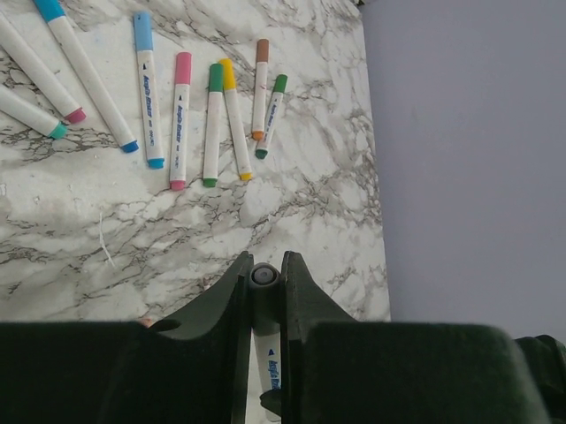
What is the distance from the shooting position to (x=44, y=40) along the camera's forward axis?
0.719 ft

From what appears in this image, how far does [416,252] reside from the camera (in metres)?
0.71

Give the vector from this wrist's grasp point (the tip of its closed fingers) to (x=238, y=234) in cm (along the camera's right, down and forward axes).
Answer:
(-4.2, 0.0, 20.6)

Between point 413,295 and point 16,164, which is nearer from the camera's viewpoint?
point 16,164

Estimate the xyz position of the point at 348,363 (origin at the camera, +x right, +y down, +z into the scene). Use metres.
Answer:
(0.006, 0.014, 0.032)

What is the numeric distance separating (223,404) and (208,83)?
0.32 metres

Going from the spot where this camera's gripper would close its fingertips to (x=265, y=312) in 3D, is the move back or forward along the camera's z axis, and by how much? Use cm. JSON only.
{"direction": "back", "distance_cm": 2.1}

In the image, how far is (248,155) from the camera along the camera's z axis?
1.239ft

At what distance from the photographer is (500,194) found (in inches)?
24.51

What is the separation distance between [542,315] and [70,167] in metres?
0.73

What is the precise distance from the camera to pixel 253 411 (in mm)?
353

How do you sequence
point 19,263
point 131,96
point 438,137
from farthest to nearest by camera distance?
point 438,137, point 131,96, point 19,263

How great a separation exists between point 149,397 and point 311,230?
0.44 meters

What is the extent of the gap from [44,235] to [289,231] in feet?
0.88

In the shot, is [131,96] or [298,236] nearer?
[131,96]

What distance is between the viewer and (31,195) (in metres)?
0.21

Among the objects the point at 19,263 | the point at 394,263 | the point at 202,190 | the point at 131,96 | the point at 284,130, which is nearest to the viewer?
the point at 19,263

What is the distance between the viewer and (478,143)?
2.094 ft

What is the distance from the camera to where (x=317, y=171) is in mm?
501

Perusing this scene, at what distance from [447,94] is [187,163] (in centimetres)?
56.6

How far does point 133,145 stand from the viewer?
254 millimetres

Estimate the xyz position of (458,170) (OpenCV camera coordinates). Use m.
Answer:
(0.329, -0.088, 0.659)

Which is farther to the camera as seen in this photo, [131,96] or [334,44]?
[334,44]

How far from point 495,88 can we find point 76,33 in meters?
0.66

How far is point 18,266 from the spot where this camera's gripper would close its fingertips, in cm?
15.7

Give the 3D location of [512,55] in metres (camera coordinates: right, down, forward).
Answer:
(0.397, -0.284, 0.602)

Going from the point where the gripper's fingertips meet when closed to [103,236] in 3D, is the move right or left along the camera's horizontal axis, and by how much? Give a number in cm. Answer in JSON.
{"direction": "left", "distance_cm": 12.1}
